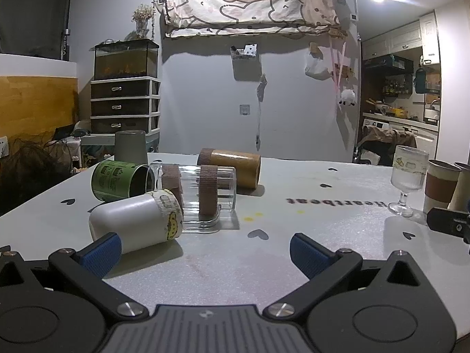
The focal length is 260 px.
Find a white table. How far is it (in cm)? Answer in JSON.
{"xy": [240, 261], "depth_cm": 28.0}
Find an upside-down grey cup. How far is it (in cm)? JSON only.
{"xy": [131, 146], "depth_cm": 47.0}
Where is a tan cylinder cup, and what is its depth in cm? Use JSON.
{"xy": [248, 169], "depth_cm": 48.6}
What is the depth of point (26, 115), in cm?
99.3
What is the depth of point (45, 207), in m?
0.395
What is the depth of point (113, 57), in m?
1.156
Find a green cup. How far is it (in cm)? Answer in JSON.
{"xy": [119, 180], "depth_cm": 37.7}
